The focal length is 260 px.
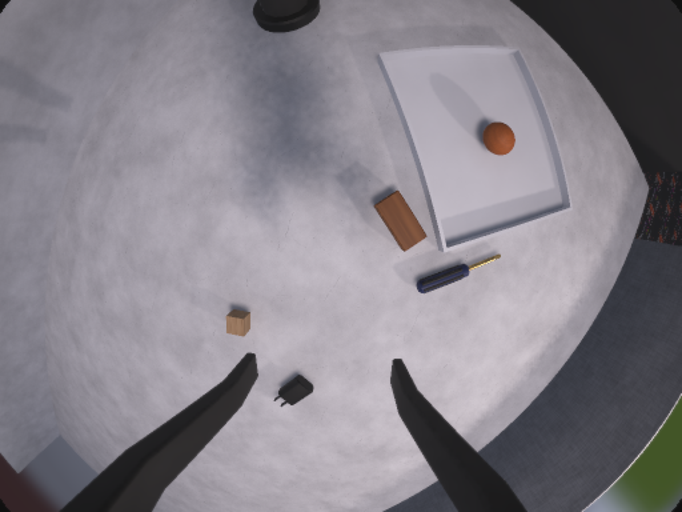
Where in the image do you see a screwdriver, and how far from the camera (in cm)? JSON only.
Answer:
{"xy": [449, 275], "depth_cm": 27.4}

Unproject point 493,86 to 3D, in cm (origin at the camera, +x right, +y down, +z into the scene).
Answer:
(19.8, -22.1, 24.7)

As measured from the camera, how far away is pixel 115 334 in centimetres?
32.0

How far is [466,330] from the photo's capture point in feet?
0.99

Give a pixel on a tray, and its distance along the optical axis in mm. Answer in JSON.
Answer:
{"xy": [456, 148], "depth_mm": 264}

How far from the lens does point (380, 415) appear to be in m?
0.32

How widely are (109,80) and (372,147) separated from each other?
463 mm

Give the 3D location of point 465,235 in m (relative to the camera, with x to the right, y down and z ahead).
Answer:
(0.145, -0.024, 0.279)

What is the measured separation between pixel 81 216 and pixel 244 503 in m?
0.70

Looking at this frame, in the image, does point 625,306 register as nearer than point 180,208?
No

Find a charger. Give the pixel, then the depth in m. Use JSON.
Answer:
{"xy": [295, 391], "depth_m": 0.300}

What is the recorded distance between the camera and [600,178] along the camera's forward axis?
25.9 cm

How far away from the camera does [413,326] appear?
0.30 meters

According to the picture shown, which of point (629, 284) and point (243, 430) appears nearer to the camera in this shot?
point (243, 430)

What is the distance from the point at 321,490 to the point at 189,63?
75.6 centimetres

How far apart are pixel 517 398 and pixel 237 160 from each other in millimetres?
546

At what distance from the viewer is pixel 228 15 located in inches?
9.35

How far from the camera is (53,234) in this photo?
296 millimetres

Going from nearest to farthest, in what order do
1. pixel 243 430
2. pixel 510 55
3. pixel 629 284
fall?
1. pixel 510 55
2. pixel 243 430
3. pixel 629 284

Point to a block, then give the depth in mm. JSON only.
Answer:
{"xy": [237, 323], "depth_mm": 281}

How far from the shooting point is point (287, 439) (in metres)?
0.34

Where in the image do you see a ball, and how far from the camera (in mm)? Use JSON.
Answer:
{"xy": [498, 138], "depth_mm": 226}
